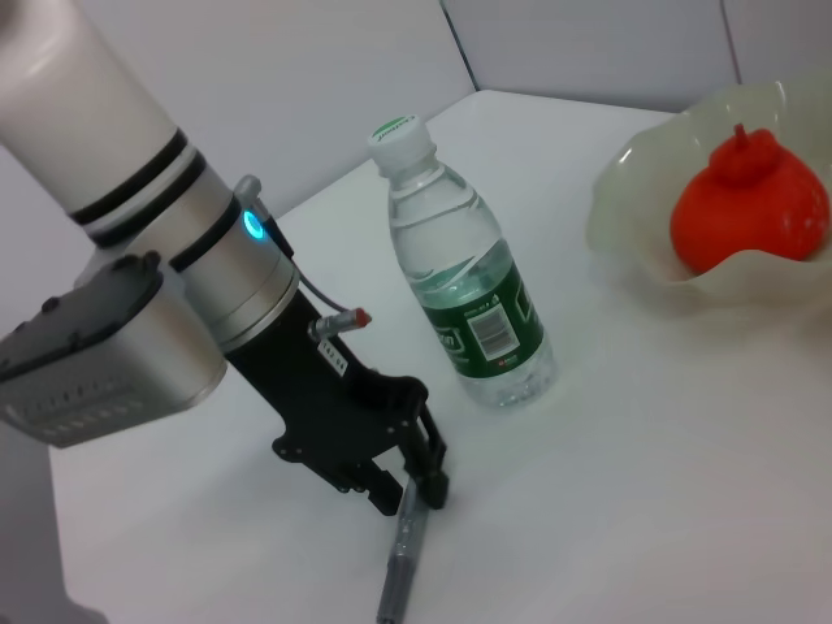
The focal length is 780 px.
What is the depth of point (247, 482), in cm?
52.8
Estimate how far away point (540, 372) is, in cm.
46.6
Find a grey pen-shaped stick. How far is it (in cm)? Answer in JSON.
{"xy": [403, 562], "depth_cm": 39.9}
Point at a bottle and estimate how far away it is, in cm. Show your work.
Pixel: (458, 265)
Endpoints: (388, 124), (526, 399)
Span in pixels = √((526 − 388)² + (399 − 124)²) = 308 px
Real span ≈ 18.0 cm
Distance = focal length × real span ÷ span in pixels = 780 × 18.0 ÷ 308 = 45.6 cm
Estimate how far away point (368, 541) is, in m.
0.437
